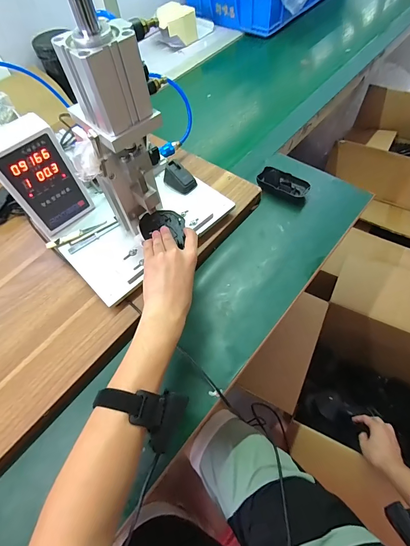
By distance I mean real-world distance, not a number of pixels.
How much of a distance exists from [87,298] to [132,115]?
0.32 metres

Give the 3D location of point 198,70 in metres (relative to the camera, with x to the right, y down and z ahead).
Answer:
(-0.023, -0.667, 0.976)

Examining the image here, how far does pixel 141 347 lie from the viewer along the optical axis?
36.3cm

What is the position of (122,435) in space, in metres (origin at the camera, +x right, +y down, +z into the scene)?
(-0.086, 0.171, 0.312)

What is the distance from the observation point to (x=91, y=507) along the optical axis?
276mm

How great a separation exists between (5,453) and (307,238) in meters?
0.59

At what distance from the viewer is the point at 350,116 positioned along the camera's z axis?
3.886 ft

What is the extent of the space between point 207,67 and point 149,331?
973 mm

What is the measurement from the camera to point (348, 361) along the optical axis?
108.9 centimetres

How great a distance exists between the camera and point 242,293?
541 mm

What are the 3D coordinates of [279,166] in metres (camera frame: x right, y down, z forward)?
(0.170, -0.242, 0.676)

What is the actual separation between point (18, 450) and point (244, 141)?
0.77 meters

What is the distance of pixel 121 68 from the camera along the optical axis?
11.37 inches

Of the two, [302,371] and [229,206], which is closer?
[229,206]

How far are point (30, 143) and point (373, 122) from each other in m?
1.21

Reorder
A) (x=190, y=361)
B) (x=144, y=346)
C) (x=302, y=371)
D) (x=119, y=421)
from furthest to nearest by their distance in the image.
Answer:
(x=302, y=371)
(x=190, y=361)
(x=144, y=346)
(x=119, y=421)

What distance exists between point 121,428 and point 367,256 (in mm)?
881

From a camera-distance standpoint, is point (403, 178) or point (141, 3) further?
point (141, 3)

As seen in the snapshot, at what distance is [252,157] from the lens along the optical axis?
2.334 ft

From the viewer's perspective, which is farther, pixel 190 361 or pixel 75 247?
pixel 75 247

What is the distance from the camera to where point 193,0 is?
3.522ft

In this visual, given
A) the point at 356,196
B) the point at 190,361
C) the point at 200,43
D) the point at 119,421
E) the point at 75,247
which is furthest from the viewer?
the point at 200,43

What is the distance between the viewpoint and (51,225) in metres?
0.56
